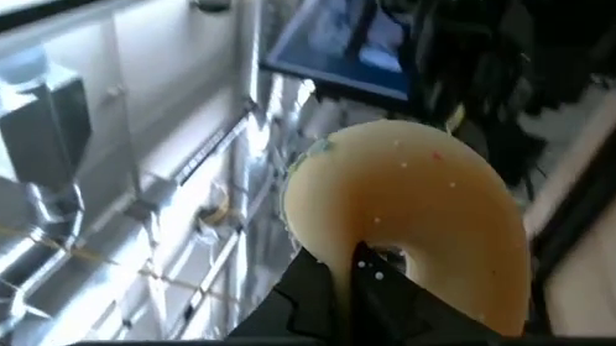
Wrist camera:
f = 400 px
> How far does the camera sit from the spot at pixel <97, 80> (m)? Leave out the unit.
3.123
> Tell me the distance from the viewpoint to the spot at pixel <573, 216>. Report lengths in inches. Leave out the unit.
22.4
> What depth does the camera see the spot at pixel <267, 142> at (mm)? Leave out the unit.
5414
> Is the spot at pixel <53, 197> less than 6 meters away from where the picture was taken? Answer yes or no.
Yes
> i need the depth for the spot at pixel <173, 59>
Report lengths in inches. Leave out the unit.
154.9
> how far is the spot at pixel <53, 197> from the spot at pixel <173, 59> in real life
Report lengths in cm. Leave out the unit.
174.3
